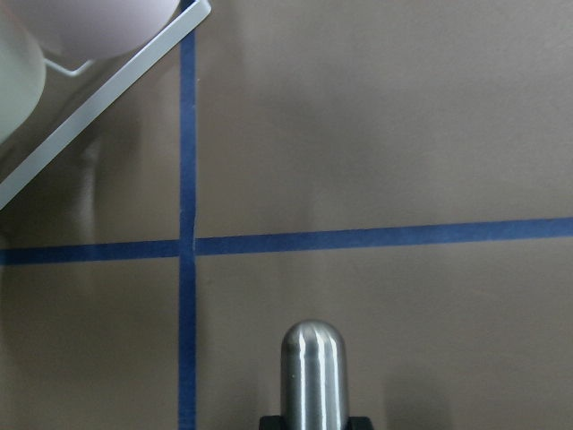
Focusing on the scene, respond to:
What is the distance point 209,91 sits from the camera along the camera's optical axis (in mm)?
246

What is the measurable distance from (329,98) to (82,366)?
20.2 cm

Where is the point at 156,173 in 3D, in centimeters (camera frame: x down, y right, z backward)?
(-2.6, -7.6, -24.3)

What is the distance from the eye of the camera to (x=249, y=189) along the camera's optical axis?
0.232 m

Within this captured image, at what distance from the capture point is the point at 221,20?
0.253m

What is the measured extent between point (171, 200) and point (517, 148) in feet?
0.615

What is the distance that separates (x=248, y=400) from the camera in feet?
0.696

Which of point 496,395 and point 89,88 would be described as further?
point 89,88

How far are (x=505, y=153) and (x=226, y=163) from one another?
0.486 ft

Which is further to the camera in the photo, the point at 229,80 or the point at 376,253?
the point at 229,80

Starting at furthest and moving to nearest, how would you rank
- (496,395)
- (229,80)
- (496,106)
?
(229,80)
(496,106)
(496,395)

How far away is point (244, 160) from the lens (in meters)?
0.235

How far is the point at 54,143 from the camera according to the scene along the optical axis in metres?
0.248

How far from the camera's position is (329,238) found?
0.220m

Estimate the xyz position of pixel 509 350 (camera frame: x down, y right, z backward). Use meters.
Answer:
(0.063, 0.106, -0.198)

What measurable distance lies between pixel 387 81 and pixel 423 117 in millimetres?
29

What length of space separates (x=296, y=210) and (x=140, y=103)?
0.118 m

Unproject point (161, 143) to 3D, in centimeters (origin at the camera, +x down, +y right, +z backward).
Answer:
(-4.3, -7.4, -24.5)

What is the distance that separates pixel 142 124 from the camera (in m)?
0.249

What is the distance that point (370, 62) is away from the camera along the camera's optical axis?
0.234m

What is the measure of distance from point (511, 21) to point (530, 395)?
0.631 feet

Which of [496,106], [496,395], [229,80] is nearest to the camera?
[496,395]

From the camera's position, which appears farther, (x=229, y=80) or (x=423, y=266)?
(x=229, y=80)
